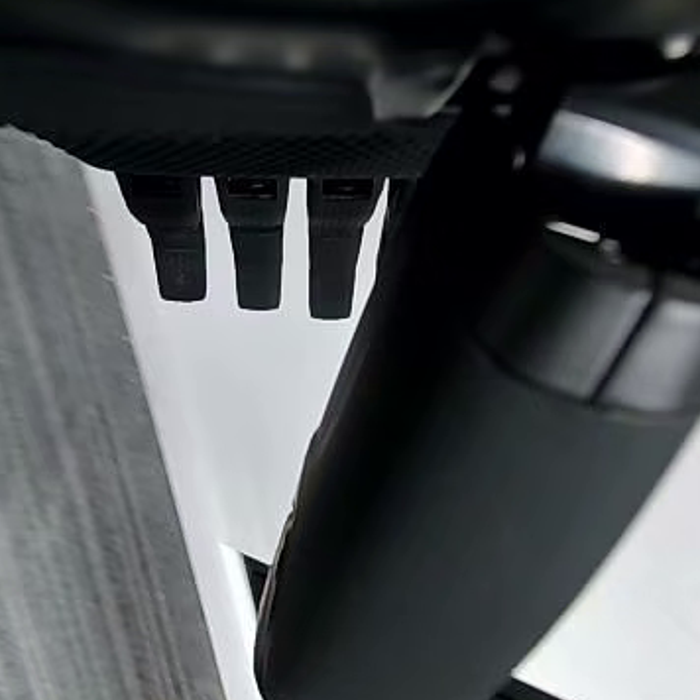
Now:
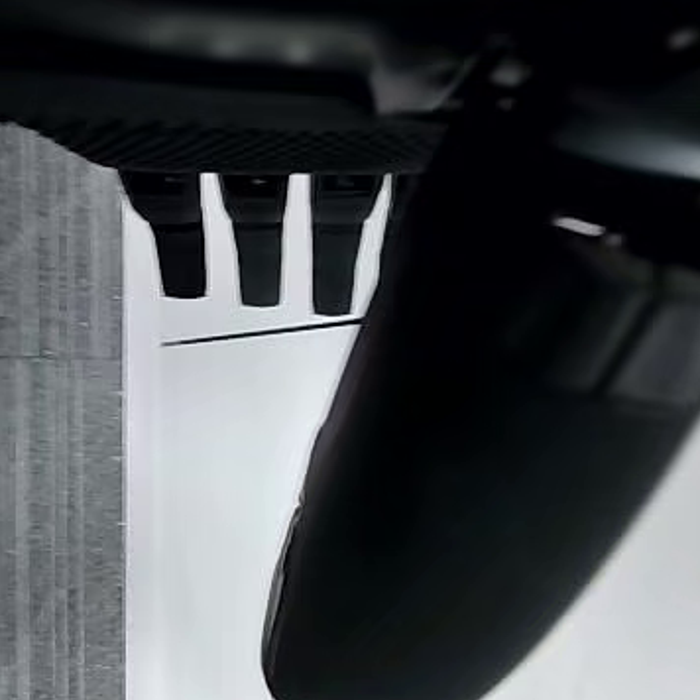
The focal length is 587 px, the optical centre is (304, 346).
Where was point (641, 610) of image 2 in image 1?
hidden
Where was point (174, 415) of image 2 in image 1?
hidden
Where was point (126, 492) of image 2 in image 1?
[127, 306]
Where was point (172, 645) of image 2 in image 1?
[207, 412]
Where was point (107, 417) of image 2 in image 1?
[87, 236]
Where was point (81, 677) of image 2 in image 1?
[129, 480]
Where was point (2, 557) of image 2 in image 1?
[24, 380]
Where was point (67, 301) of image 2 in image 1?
hidden
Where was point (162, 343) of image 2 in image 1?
hidden
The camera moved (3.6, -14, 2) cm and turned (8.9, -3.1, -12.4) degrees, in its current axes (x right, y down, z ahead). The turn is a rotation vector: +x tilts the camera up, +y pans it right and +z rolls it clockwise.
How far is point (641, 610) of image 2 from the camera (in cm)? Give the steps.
Match in image 1: hidden, so can't triangulate
Depth ≈ 18.6 cm
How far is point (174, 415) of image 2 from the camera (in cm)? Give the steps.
Match in image 1: hidden, so can't triangulate
Depth ≈ 53.1 cm
